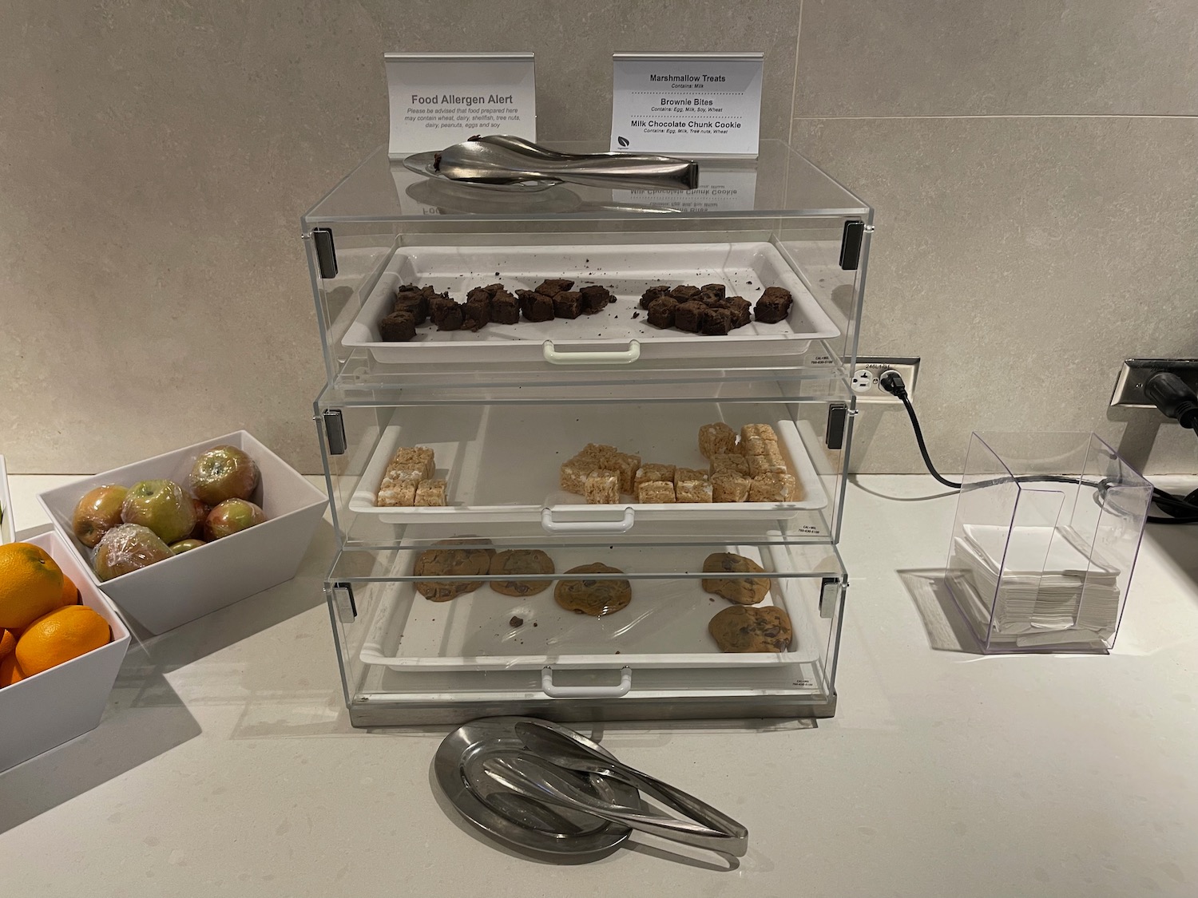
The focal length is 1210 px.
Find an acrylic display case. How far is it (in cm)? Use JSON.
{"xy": [565, 409], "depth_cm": 105.5}
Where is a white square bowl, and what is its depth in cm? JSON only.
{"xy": [208, 562], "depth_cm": 121.7}
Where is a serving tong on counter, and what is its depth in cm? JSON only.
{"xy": [568, 792], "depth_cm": 102.2}
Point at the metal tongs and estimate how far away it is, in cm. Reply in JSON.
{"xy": [550, 165], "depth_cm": 109.8}
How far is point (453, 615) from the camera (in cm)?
117.7
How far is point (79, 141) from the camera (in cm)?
130.2
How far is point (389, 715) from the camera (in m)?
1.131
